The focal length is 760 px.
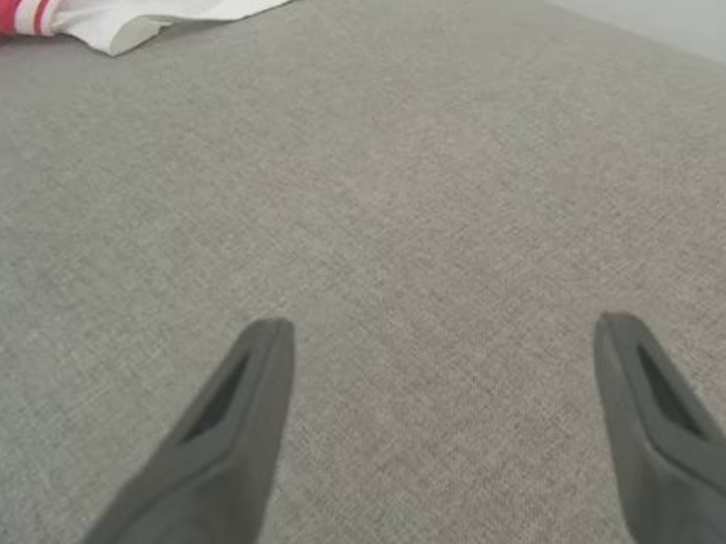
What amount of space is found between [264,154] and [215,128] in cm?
3.1

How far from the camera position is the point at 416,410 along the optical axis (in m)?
0.185

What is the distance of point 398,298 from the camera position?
0.709 ft

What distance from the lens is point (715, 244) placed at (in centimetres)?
22.0

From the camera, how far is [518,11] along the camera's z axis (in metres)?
0.386

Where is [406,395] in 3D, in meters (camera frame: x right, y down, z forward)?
(0.011, 0.031, 0.190)

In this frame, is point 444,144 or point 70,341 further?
point 444,144

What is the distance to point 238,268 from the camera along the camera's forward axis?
0.771ft

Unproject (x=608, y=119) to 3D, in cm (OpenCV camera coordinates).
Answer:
(9.5, -6.0, 28.5)

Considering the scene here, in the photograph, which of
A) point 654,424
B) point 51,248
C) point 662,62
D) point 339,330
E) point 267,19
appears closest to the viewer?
point 654,424

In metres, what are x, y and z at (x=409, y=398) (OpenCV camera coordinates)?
(0.012, 0.032, 0.189)

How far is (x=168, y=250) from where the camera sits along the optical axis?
0.813ft

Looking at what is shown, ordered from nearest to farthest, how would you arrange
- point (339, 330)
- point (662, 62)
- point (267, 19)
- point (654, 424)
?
point (654, 424) < point (339, 330) < point (662, 62) < point (267, 19)

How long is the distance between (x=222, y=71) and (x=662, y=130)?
188 millimetres

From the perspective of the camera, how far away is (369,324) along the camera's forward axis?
210 millimetres

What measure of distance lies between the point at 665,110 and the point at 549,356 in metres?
0.149

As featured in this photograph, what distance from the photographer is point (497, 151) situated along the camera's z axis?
0.270 metres

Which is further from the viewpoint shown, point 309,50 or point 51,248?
point 309,50

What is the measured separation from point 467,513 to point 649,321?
0.077 m

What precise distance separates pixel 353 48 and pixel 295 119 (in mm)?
68

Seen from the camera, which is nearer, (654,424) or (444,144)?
(654,424)

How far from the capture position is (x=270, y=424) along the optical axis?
9.7cm

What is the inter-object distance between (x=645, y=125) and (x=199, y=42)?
211 mm
